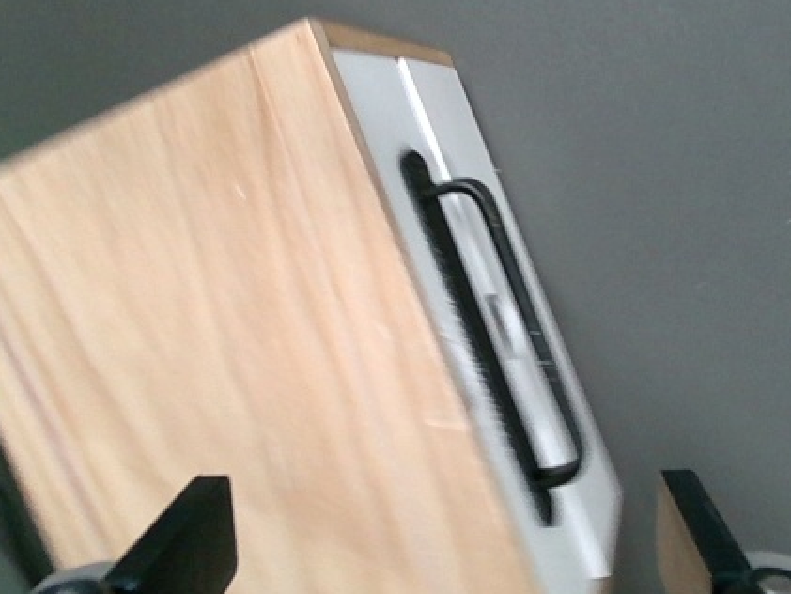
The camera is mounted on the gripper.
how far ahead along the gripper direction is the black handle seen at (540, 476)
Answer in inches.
About 8.1 in.
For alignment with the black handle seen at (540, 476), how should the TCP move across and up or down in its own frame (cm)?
Move the gripper 3.4 cm to the right and 7.6 cm down.
